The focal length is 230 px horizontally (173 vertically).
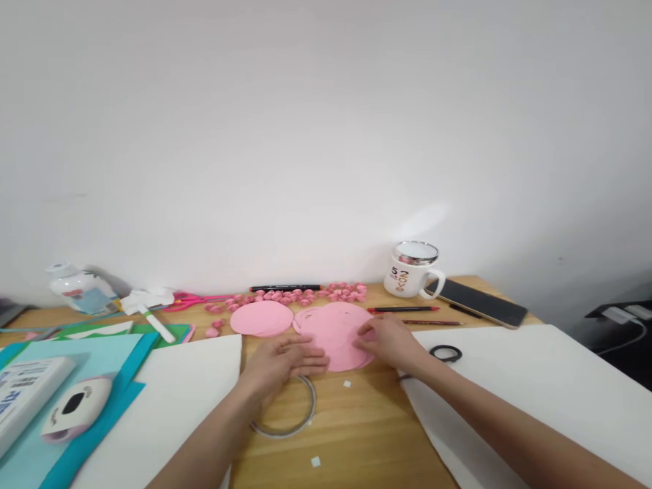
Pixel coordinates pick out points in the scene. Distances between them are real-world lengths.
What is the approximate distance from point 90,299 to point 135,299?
61 mm

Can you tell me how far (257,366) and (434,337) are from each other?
281mm

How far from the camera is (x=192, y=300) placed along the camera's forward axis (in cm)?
44.0

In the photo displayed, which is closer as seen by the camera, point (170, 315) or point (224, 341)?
point (224, 341)

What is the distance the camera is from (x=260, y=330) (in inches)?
14.91

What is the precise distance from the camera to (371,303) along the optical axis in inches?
17.77

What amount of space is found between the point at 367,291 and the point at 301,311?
0.483 feet

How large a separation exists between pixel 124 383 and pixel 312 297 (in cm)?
31.2

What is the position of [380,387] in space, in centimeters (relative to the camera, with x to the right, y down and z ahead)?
(7.1, 25.1, 29.9)

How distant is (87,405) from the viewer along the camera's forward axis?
0.235 metres

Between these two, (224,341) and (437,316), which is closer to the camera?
(224,341)

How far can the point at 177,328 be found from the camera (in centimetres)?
37.7

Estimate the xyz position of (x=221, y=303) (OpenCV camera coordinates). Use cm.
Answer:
(-20.2, 15.3, 43.2)

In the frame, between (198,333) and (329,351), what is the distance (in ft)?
0.734

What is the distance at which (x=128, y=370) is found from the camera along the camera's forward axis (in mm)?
292

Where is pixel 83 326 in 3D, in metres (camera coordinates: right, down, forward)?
(-0.414, 0.187, 0.368)

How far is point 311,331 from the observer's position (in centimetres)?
38.1

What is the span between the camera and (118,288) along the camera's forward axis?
0.418 metres

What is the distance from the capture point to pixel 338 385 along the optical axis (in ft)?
0.990

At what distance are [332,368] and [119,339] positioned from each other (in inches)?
13.24
